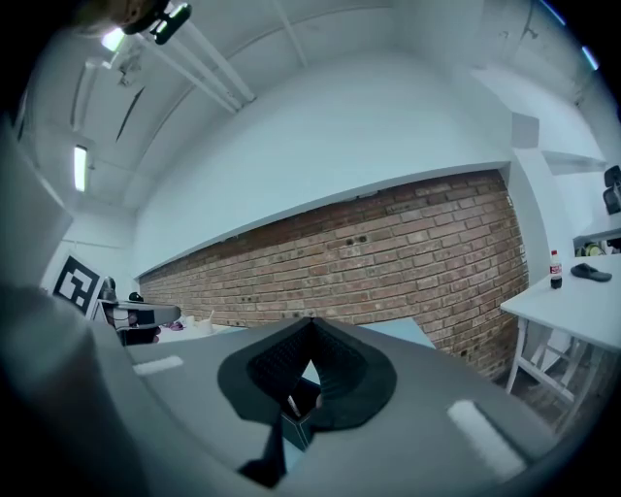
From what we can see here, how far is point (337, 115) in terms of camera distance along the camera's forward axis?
2.271 feet

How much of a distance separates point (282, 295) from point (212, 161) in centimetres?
126.2

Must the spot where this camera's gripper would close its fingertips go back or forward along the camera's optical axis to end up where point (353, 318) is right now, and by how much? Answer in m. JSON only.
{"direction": "forward", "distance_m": 0.582}

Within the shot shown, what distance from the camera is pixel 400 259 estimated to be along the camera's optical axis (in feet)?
2.125

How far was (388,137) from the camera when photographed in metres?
0.591

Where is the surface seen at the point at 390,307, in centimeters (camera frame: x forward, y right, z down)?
(63.7, 38.1, 29.1)

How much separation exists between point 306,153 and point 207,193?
85.7 cm

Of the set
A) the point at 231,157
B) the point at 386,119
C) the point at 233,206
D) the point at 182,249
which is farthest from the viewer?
the point at 182,249

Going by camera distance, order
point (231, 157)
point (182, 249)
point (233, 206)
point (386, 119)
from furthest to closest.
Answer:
point (182, 249) > point (231, 157) > point (233, 206) > point (386, 119)

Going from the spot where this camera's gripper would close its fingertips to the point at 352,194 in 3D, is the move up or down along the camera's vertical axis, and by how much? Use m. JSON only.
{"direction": "up", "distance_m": 0.312}

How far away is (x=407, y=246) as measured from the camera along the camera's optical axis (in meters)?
0.643

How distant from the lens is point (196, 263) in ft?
3.789

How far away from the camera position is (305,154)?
2.397ft

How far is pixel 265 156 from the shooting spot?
0.824 m

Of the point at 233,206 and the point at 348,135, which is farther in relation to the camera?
the point at 233,206

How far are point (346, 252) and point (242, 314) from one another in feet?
2.683

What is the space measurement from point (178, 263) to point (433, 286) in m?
2.194

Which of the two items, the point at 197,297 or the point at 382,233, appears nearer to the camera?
the point at 382,233

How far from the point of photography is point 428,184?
0.624 m

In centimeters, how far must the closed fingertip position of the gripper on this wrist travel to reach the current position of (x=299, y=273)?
71.3

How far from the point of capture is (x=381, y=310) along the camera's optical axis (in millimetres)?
649

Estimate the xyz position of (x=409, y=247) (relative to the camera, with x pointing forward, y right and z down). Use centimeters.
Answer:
(63.8, 47.5, -0.2)

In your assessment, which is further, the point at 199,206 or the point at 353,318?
the point at 199,206

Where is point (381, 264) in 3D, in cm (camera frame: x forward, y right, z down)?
(67.5, 34.0, 8.3)

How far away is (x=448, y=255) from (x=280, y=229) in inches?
36.46

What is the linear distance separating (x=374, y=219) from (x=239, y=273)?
0.920m

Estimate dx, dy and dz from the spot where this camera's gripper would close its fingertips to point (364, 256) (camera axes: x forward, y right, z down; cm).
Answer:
(60.0, 26.7, -0.7)
